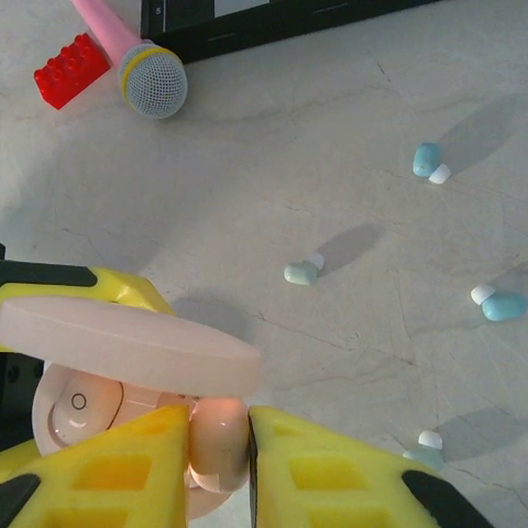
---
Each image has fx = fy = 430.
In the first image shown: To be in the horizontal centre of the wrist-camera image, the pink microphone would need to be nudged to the right.
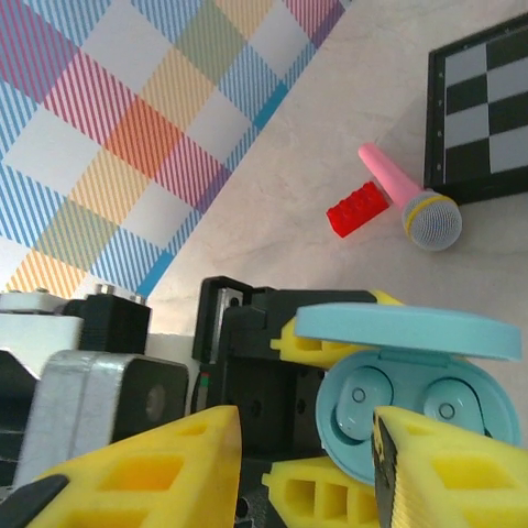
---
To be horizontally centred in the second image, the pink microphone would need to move left.
